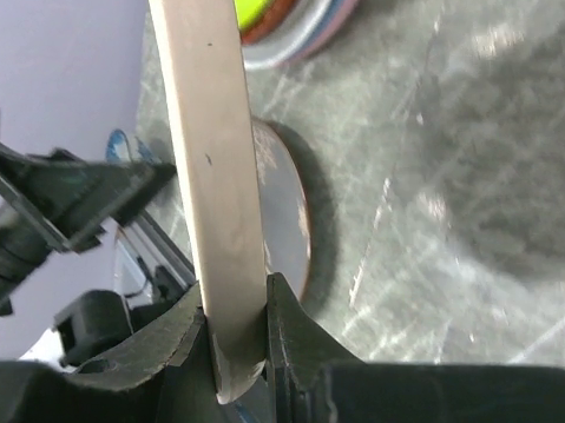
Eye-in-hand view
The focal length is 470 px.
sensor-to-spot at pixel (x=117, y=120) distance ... 72.4 cm
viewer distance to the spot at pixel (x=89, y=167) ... 33.3 cm
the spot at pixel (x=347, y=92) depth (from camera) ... 34.8 cm
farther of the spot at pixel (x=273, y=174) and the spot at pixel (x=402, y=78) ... the spot at pixel (x=273, y=174)
